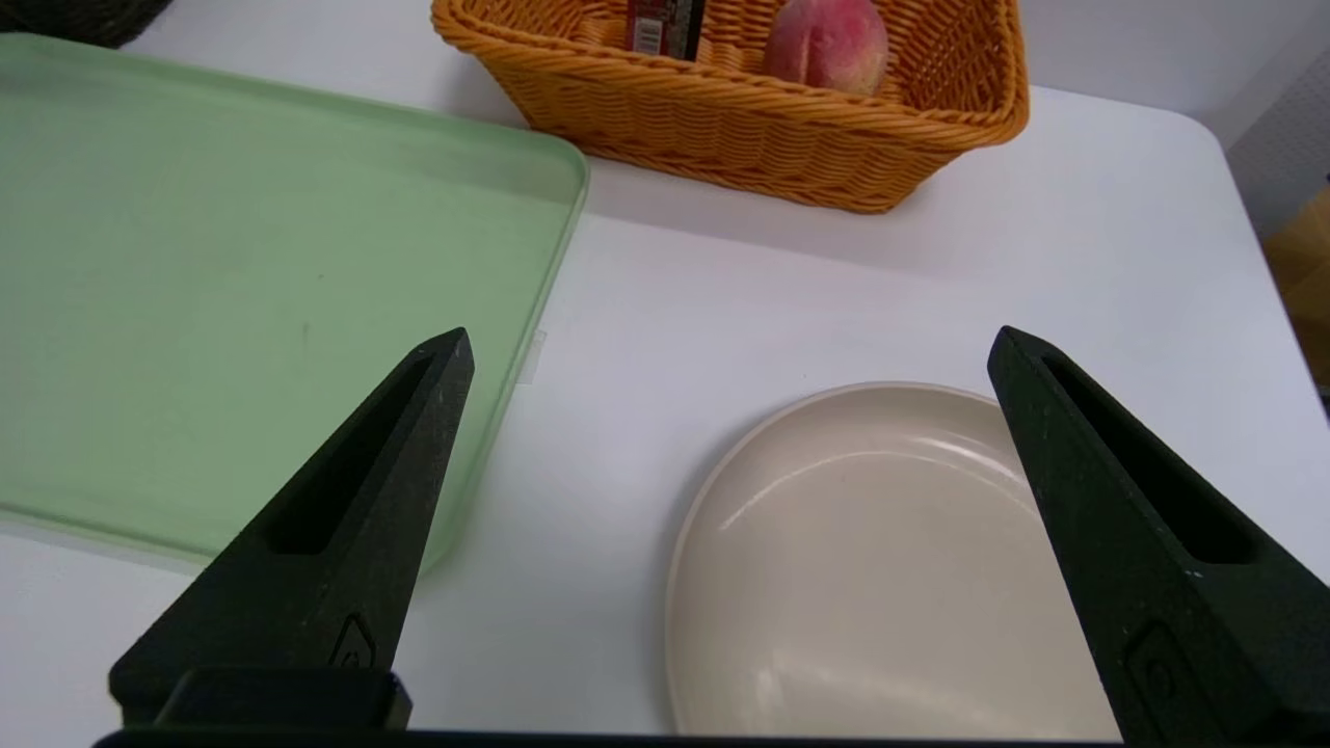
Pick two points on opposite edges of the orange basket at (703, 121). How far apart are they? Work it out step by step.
Physical size ≈ 26.4 cm
Edge pixels: (517, 105), (1028, 105)
Size in the image = 1028 - 517 = 511 px
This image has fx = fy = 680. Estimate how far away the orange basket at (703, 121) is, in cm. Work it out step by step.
Distance = focal length * physical size / size in the image = 680 * 26.4 / 511 = 35.1 cm
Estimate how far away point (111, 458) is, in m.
0.278
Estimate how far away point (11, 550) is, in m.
0.255
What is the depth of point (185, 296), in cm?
32.7
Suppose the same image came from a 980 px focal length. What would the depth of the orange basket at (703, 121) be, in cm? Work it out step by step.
Distance = focal length * physical size / size in the image = 980 * 26.4 / 511 = 50.6 cm
